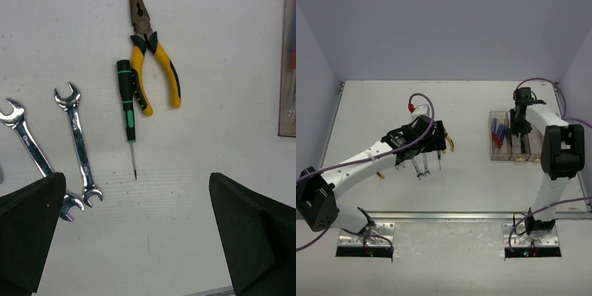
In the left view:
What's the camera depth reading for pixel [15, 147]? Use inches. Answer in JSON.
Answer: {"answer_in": 10.6}
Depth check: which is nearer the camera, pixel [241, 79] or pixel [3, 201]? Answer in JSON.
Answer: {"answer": "pixel [3, 201]"}
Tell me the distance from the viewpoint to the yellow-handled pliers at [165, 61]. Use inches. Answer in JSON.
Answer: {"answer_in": 11.6}
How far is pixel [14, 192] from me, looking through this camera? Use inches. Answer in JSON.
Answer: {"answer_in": 4.2}
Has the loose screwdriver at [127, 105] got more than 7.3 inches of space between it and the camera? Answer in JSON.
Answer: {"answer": true}
